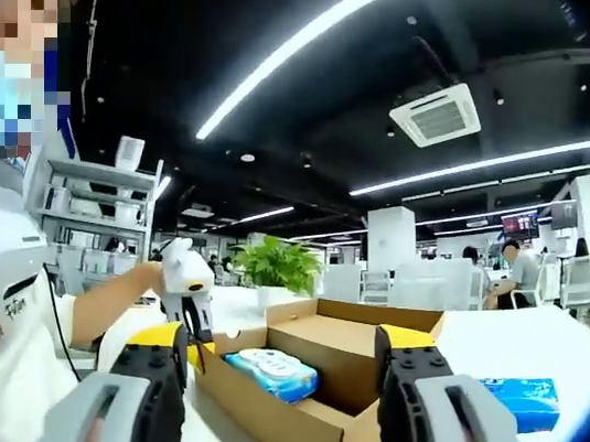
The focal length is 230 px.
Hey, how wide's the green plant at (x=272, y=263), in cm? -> 18.3 cm
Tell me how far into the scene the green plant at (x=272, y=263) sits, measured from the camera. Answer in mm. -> 901 mm
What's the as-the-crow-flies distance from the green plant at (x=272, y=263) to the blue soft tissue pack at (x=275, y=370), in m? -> 0.627 m
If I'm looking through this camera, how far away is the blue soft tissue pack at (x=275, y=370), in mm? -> 277 mm
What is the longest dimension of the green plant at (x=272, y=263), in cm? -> 33.6 cm
